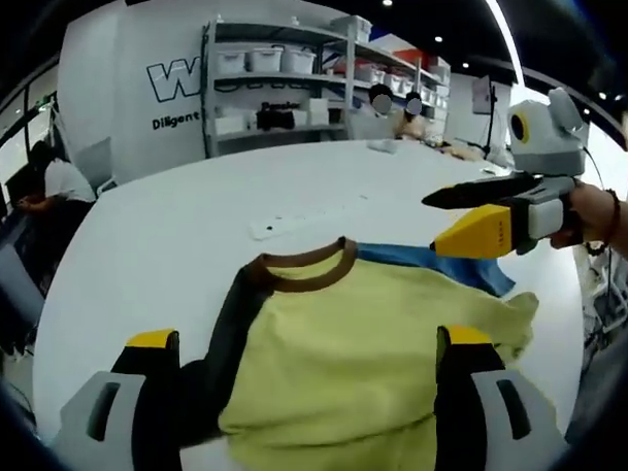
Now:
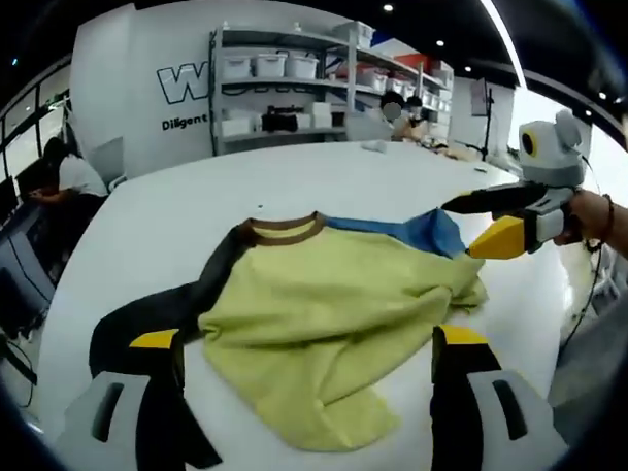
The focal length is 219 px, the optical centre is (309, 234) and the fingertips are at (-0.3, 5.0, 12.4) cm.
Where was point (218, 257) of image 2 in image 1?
[227, 314]
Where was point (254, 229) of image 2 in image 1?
[269, 269]
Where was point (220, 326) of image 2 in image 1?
[245, 427]
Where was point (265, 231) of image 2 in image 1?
[284, 270]
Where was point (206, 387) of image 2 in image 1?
out of view
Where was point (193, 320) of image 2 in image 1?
[212, 419]
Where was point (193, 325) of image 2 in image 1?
[212, 425]
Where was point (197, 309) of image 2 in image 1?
[216, 407]
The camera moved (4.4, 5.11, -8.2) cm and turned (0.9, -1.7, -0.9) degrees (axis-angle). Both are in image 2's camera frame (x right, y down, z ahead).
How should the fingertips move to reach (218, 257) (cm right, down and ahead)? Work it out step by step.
Same point in image 1: (227, 314)
Lens distortion: too large to triangulate
Depth ≈ 26.1 cm
Right of the camera ≈ -11.6 cm
Down from the camera ≈ 2.9 cm
From the fingertips = (right, down, depth) − fingertips = (-11.6, 2.9, 26.1) − (-0.3, 5.0, 12.4) = (-11.3, -2.1, 13.7) cm
Between the fingers? no
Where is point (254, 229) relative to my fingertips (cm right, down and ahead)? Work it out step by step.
Same point in image 1: (269, 269)
Lens distortion: small
With the camera's turn undone = (269, 269) rotated by (-0.9, 1.7, 0.9) degrees = (275, 272)
Shift in y = 272 − 229 = 43 px
Pixels from centre = 272 − 234 = 38 px
Depth = (focal length × move down − pixels from centre × move ahead) ÷ shift = (219 × 5.11 − 38 × (-8.2)) ÷ 43 = (1119.09 − (-311.6)) ÷ 43 = 1430.69 ÷ 43 = 33.3 cm
Right of the camera = (x − centre x) × depth ÷ focal length = (254 − 309) × 33.3 ÷ 219 = -8.4 cm
Down from the camera = (y − centre y) × depth ÷ focal length = (229 − 234) × 33.3 ÷ 219 = -0.8 cm
From the fingertips = (right, down, depth) − fingertips = (-8.4, -0.8, 33.3) − (-0.3, 5.0, 12.4) = (-8.1, -5.8, 20.9) cm
Between the fingers? no
